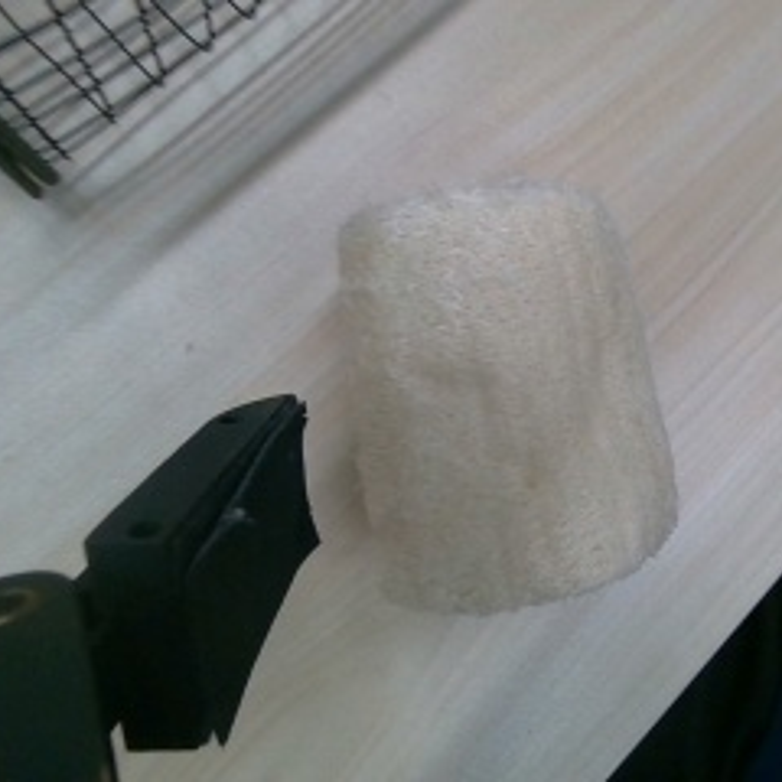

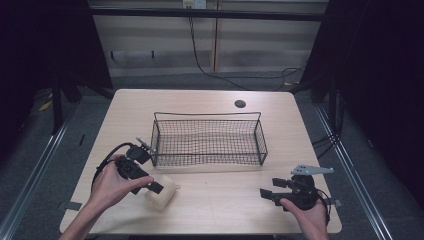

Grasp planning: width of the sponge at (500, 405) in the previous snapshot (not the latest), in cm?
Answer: 6.2
